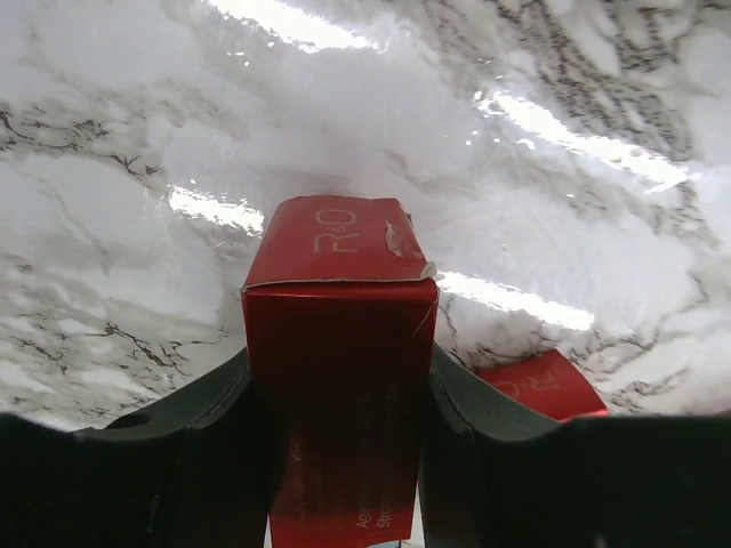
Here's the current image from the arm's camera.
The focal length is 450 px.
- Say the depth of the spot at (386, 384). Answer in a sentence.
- Measured from the camera, the spot at (386, 384) is 9.6 centimeters away.
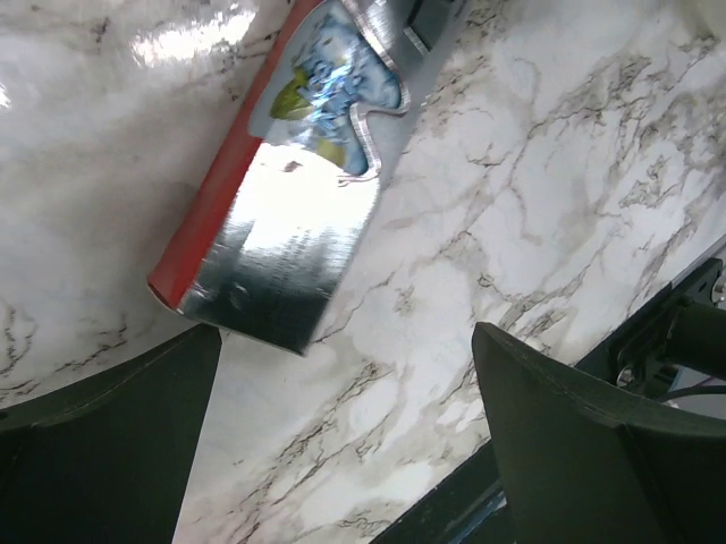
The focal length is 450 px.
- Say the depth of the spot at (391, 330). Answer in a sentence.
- Measured from the camera, the spot at (391, 330) is 23.6 centimeters away.
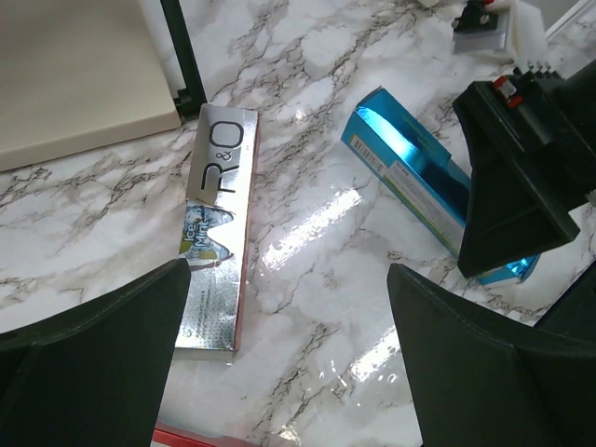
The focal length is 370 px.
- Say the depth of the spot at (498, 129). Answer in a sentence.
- Measured from the camera, the spot at (498, 129) is 19.8 centimeters away.
